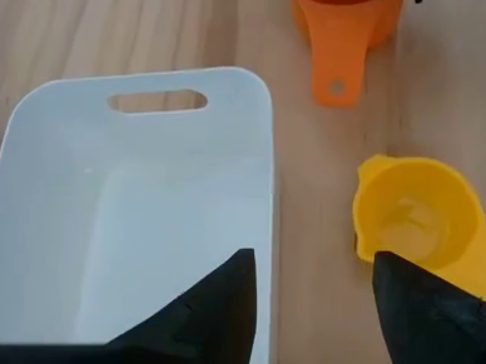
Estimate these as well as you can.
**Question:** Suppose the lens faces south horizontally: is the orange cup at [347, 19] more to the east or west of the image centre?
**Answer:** west

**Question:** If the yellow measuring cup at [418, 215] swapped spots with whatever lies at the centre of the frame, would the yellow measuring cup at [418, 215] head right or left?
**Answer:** left

